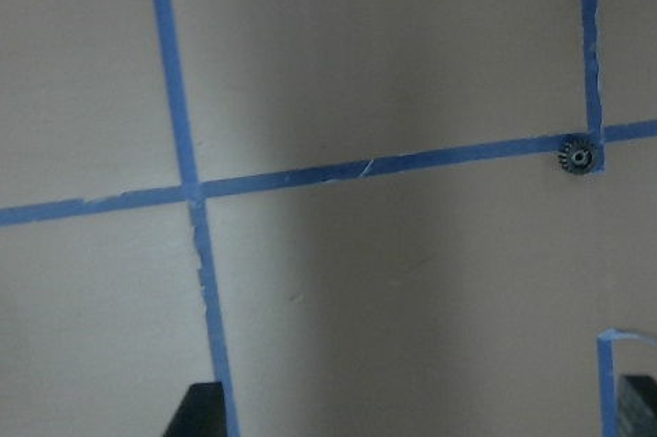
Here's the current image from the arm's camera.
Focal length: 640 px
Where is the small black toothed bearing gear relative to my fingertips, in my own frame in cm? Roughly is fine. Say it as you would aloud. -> eleven centimetres to the right, four centimetres up and twenty-three centimetres forward
